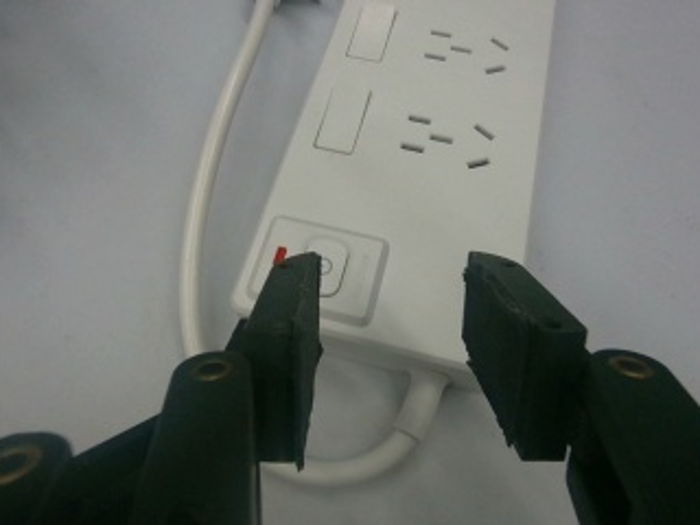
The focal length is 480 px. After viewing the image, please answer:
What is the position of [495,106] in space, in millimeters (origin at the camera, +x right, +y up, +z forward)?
(53, 57, 171)

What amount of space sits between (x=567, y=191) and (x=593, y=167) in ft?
0.056

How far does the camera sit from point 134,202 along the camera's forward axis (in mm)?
184

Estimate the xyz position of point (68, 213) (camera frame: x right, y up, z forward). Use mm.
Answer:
(-108, 19, 182)

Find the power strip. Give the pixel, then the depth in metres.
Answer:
[436, 143], 0.165 metres

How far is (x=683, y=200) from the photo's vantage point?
0.183m

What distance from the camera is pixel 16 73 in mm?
211

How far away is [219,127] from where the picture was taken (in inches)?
6.43

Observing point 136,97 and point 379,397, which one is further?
point 136,97

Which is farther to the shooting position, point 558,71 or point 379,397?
point 558,71

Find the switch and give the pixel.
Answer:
(327,267)

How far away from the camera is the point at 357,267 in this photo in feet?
0.474

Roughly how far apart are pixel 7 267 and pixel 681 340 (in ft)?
0.789

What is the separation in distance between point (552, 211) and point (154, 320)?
0.152 meters

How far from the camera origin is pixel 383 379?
15.6cm

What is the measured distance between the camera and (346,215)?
15.3 cm

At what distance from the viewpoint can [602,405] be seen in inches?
2.51

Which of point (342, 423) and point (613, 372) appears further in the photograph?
point (342, 423)

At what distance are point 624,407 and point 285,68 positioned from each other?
7.64 inches
